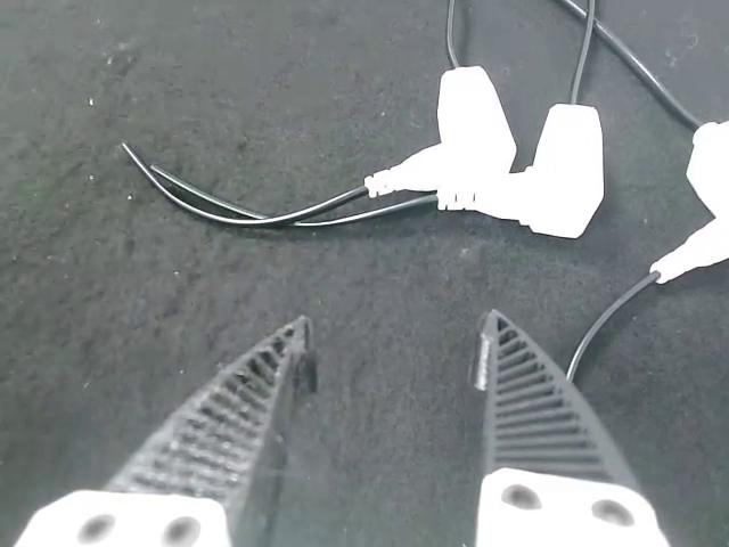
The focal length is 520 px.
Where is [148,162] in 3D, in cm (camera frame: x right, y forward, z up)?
(-9.5, 23.6, 4.7)

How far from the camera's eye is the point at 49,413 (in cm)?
19.2

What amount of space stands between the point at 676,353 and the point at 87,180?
0.821ft

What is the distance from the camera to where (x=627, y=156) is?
8.74 inches

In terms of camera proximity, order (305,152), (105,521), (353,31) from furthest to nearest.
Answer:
(353,31) > (305,152) > (105,521)

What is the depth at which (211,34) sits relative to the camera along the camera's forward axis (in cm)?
26.6

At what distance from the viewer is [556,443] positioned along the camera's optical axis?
0.096 meters

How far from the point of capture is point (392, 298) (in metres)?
0.202

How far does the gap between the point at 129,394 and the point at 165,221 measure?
7.3 centimetres

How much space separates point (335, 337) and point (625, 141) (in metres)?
0.151

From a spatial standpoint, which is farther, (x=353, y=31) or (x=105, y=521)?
(x=353, y=31)

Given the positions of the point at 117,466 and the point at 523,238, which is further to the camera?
the point at 523,238

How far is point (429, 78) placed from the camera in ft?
0.810

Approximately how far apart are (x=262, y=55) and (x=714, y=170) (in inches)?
8.20

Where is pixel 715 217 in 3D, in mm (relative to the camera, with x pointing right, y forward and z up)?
(143, 207, 19)

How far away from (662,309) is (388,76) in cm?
15.5

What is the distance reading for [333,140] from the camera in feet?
0.772

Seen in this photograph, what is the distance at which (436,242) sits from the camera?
8.31 inches

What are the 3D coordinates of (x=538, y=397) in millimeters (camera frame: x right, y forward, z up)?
(37, 108, -27)

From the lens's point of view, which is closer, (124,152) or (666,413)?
(666,413)

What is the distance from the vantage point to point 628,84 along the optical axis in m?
0.237

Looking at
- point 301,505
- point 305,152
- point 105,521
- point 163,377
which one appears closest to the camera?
point 105,521

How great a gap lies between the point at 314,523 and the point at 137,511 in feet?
0.365
